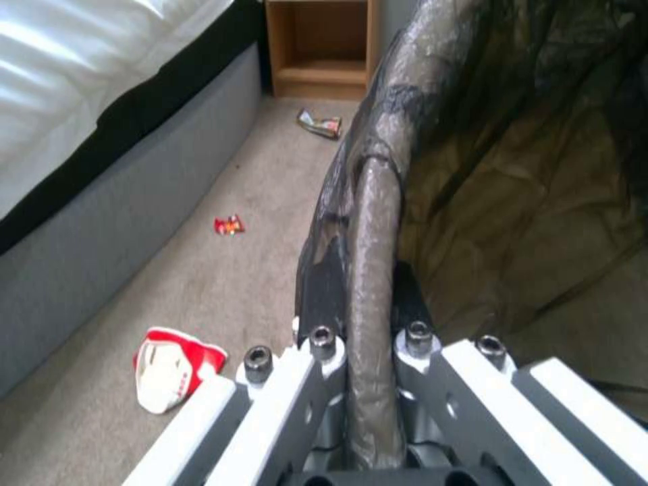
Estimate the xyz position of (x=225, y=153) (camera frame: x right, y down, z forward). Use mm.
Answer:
(-297, -216, 1022)

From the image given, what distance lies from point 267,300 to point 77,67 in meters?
0.43

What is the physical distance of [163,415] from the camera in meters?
0.51

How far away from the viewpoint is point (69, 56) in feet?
1.58

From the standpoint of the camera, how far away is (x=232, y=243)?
0.82 meters

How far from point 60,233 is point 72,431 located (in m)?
0.25

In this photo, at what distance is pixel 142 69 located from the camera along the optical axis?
649 millimetres

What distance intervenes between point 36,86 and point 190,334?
0.37 meters

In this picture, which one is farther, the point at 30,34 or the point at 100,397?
the point at 100,397

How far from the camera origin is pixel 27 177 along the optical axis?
471mm

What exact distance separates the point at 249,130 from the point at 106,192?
59.3 cm

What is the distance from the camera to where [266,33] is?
1.26 metres

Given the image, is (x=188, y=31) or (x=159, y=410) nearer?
(x=159, y=410)

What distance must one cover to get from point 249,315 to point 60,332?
1.121 feet

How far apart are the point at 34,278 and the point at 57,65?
265 millimetres

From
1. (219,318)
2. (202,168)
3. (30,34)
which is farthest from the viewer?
(202,168)

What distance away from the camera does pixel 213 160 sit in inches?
37.98

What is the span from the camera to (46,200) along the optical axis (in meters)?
0.54

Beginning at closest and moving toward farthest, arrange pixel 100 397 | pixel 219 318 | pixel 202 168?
pixel 100 397
pixel 219 318
pixel 202 168

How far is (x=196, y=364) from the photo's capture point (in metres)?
0.55

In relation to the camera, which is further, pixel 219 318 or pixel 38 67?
pixel 219 318

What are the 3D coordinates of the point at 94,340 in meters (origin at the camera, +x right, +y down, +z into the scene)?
(-0.420, 0.131, 0.611)

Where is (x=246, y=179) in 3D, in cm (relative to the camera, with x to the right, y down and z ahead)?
(-22.1, -15.0, 98.5)
